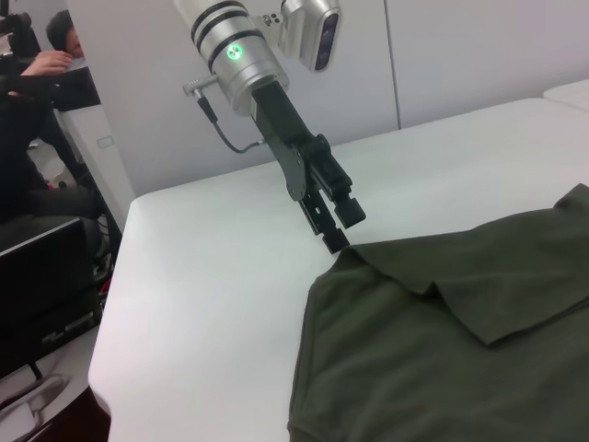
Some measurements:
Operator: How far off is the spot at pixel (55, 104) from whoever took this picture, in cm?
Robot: 168.6 centimetres.
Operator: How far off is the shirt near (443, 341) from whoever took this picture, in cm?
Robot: 36.7 centimetres.
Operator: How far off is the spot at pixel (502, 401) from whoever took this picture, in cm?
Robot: 31.2 centimetres.
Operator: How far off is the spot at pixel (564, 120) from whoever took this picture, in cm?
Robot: 69.0 centimetres.
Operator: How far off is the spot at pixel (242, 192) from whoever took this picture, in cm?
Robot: 69.0 centimetres.
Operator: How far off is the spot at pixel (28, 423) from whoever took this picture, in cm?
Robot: 71.0 centimetres.
